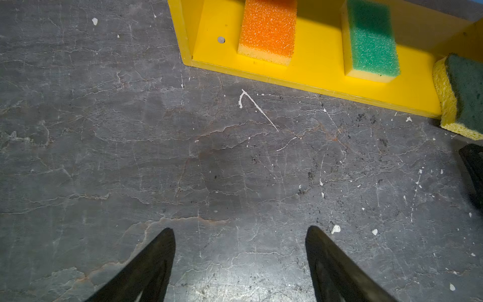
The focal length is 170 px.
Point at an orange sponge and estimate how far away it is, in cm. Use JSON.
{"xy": [267, 36], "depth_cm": 21.0}
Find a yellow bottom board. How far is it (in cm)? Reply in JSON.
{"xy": [423, 27], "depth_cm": 29.0}
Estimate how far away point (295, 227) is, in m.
0.19
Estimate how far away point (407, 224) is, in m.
0.21
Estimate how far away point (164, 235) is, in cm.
8.5
